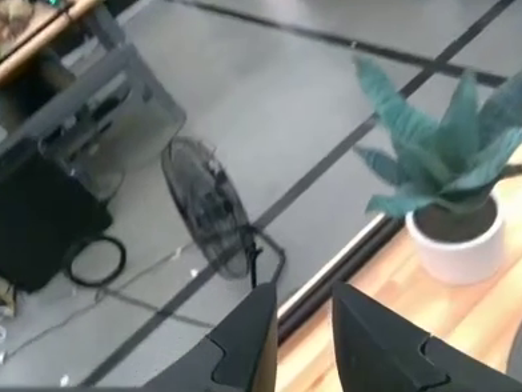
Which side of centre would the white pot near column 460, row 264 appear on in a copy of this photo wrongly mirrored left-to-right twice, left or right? Right
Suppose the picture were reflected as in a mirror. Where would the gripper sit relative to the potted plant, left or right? Right
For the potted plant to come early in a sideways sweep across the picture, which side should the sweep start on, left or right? Right
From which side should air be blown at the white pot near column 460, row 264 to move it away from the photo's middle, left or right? Left
